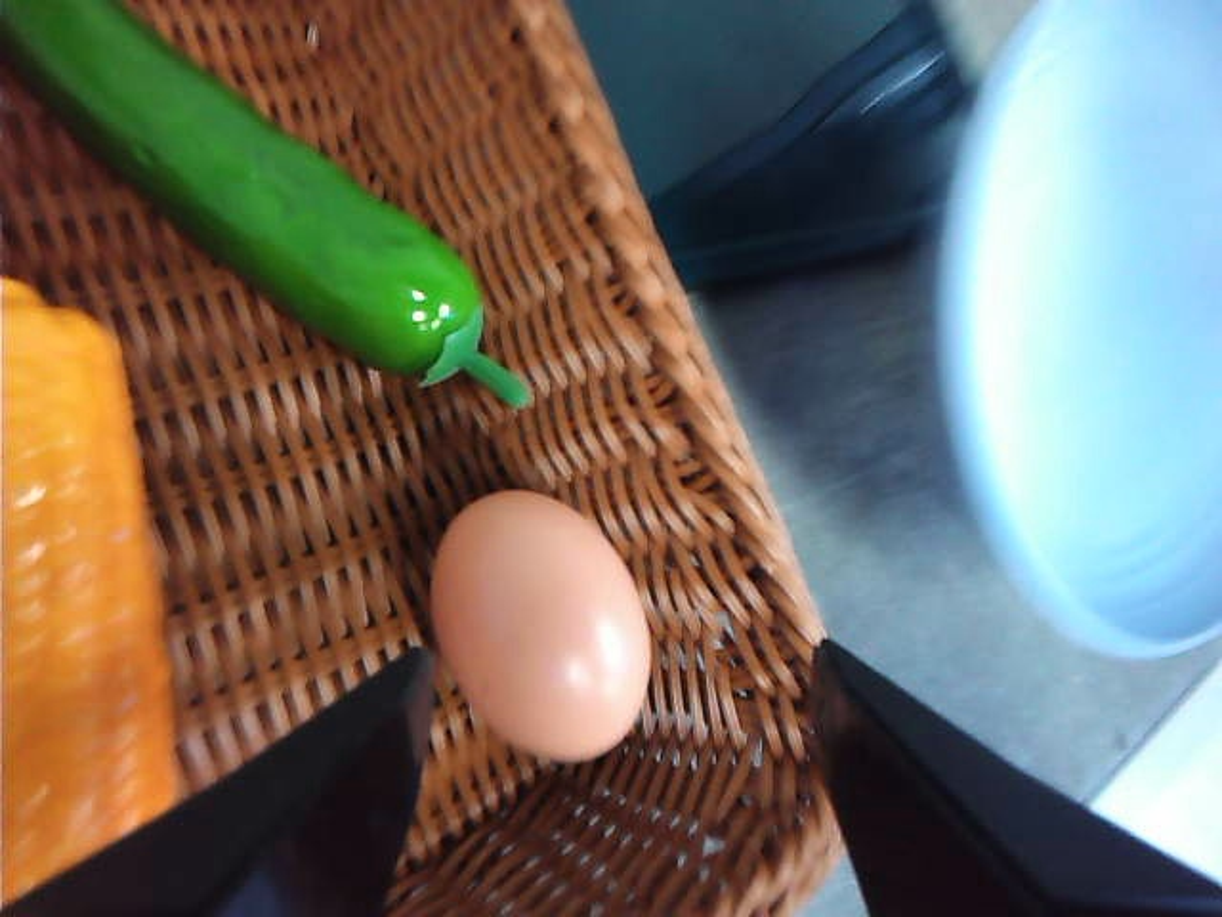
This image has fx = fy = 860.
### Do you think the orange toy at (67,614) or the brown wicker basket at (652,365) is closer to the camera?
orange toy

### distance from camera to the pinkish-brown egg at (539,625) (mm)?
176

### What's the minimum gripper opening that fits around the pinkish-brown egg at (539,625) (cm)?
4.2

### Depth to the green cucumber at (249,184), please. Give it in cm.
17.6

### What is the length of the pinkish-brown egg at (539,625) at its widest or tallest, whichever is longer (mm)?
60

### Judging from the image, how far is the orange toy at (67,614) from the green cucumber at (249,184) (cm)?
9.1

